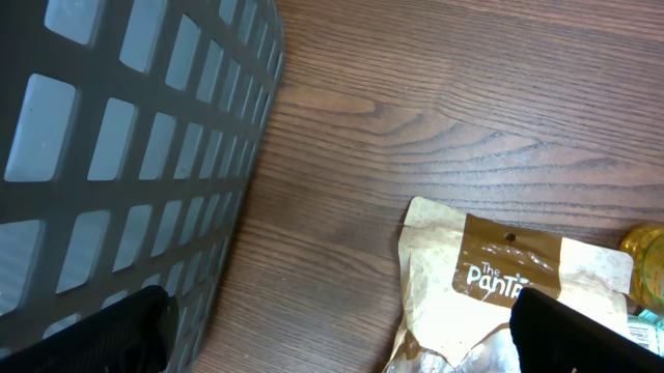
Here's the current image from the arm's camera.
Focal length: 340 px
[request] moving the gripper right: does that increase its distance from the packet?
[a] Yes
[b] No
[reply] [b]
[request] From where the camera sits, is the bottle closer or farther than the grey plastic basket located at x=139, y=79?
[a] closer
[b] farther
[reply] [b]
[request] For moving the grey plastic basket located at x=139, y=79 to the bottle, state the direction in the image: up or down.
[a] up
[b] down
[reply] [b]
